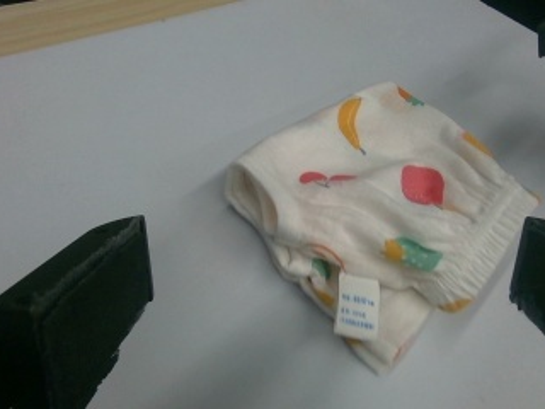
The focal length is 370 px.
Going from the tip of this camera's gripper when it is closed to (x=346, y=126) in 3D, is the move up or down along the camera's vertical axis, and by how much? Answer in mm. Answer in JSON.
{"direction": "up", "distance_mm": 58}

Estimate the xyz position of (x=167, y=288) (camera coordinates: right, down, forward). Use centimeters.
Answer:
(-4.8, 3.9, 17.5)

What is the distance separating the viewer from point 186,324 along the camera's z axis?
16.7cm

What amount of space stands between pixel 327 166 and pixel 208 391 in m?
0.132

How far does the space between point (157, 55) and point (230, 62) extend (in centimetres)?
5.4

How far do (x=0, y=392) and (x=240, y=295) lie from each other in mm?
124

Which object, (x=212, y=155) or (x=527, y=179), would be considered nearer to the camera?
(x=212, y=155)

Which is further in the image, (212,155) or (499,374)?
(212,155)

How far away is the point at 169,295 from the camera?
0.568 feet

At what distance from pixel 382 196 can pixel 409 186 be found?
0.084ft

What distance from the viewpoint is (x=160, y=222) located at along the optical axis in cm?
19.4

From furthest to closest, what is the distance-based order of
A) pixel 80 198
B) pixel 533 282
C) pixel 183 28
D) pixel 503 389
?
pixel 183 28 → pixel 80 198 → pixel 503 389 → pixel 533 282

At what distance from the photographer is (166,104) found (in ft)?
0.818

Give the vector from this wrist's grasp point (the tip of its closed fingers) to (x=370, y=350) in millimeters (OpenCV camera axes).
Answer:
(28, 60, 55)

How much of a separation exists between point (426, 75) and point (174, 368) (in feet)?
1.026

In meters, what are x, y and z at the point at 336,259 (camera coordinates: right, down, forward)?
(0.030, 0.026, 0.172)

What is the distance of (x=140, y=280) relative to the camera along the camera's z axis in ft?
0.271

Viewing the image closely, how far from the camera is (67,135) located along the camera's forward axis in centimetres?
22.0

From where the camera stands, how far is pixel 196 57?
28.6 centimetres

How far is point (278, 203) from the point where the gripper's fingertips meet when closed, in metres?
0.066

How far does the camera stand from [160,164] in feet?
0.719

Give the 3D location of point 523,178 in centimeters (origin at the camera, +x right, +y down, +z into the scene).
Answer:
(19.0, -2.0, 26.5)

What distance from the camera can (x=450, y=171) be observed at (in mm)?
216

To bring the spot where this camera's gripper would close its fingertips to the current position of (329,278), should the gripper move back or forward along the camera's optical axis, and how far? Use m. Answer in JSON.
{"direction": "forward", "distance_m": 0.064}

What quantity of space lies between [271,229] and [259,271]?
0.078ft

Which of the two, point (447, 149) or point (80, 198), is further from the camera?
point (447, 149)

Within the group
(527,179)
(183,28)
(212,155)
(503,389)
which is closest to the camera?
(503,389)
